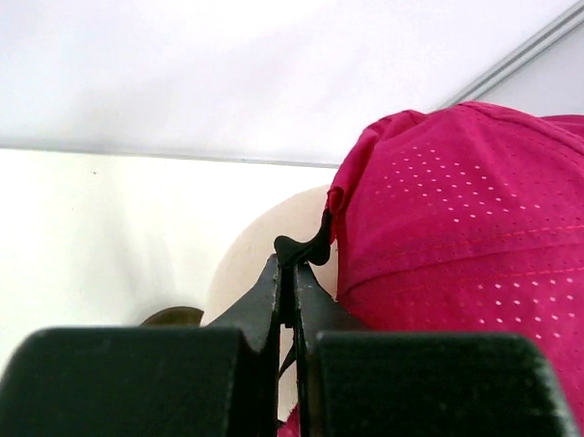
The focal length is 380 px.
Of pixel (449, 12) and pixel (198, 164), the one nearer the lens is pixel (449, 12).
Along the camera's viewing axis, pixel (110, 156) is 24.0 in out.
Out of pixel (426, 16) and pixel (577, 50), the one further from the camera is pixel (577, 50).
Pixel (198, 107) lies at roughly 23.2 in from the camera.
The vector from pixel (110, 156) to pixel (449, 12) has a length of 22.8 in.
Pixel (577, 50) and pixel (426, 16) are 13.0 in apart.
